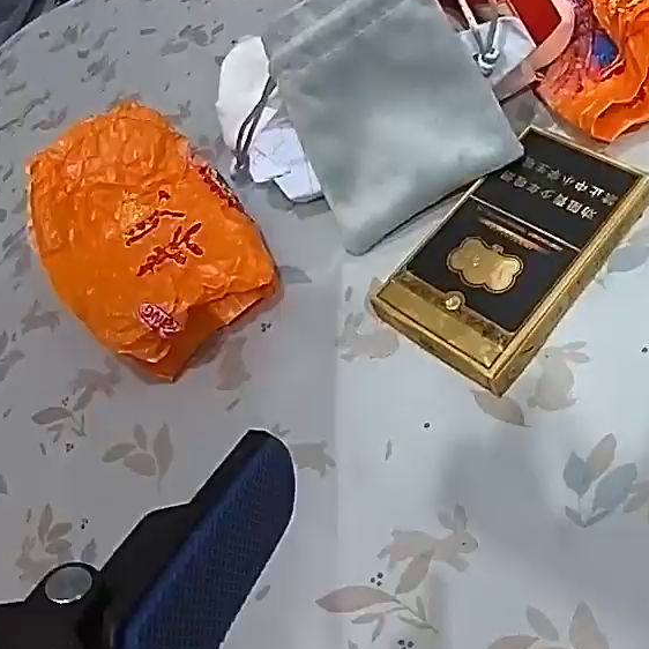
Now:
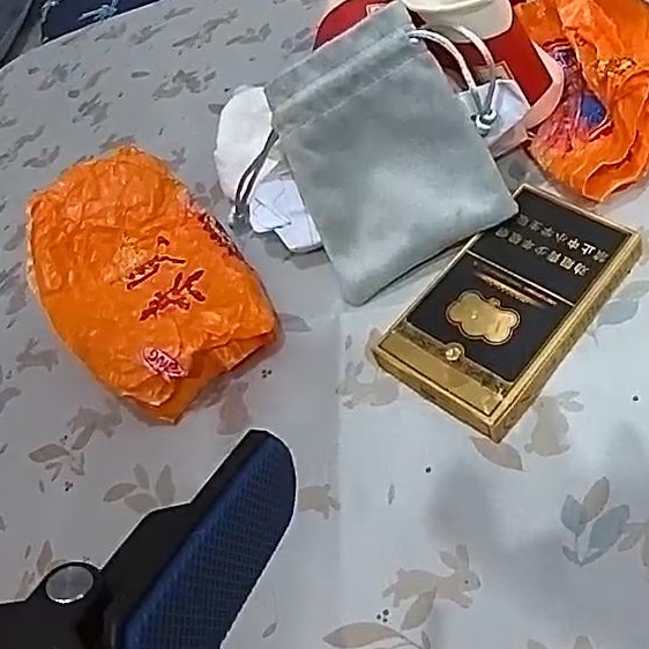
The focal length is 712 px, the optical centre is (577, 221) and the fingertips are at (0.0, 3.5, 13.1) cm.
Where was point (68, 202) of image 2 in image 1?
[68, 161]
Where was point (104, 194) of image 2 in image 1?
[104, 151]
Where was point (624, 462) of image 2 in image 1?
[631, 418]
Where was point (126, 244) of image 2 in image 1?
[127, 200]
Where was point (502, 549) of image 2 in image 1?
[502, 509]
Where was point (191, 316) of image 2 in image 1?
[187, 270]
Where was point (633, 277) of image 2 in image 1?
[644, 221]
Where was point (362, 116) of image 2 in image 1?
[360, 58]
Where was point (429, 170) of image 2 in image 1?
[430, 112]
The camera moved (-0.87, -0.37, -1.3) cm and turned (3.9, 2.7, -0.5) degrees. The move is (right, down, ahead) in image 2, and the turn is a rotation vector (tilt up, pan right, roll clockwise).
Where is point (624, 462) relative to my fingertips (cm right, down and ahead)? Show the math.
Match in image 1: (631, 418)
Lens distortion: small
With the camera's turn undone = (631, 418) rotated by (-3.9, -2.7, 0.5) degrees = (596, 471)
Disparity in x = 596 - 624 = -28 px
Pixels from centre = 596 - 577 = 19 px
Depth = (focal length * move right - pixels from centre * move ahead) / disparity = (712 * (-0.87) - 19 * (-1.3)) / (-28) = (-619.44 - (-24.7)) / (-28) = -594.74 / (-28) = 21.2 cm
Right of the camera ~ 1.4 cm
Down from the camera ~ 7.5 cm
Offset = (right, down, depth) - fingertips = (1.4, 7.5, 21.2) - (0.0, 3.5, 13.1) = (1.4, 4.0, 8.1) cm
Is that point where the fingertips would close? no
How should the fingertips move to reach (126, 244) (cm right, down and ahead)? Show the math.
Match in image 1: (127, 200)
Lens distortion: noticeable, but triangulation still works here
With the camera's turn undone = (127, 200) rotated by (-3.9, -2.7, 0.5) degrees = (79, 244)
Disparity in x = 79 - 126 = -47 px
Pixels from centre = 79 - 577 = -498 px
Depth = (focal length * move right - pixels from centre * move ahead) / disparity = (712 * (-0.87) - (-498) * (-1.3)) / (-47) = (-619.44 - 647.4) / (-47) = -1266.84 / (-47) = 27.0 cm
Right of the camera ~ -20.0 cm
Down from the camera ~ 1.0 cm
Offset = (right, down, depth) - fingertips = (-20.0, 1.0, 27.0) - (0.0, 3.5, 13.1) = (-20.0, -2.5, 13.9) cm
Is that point where the fingertips would close? no
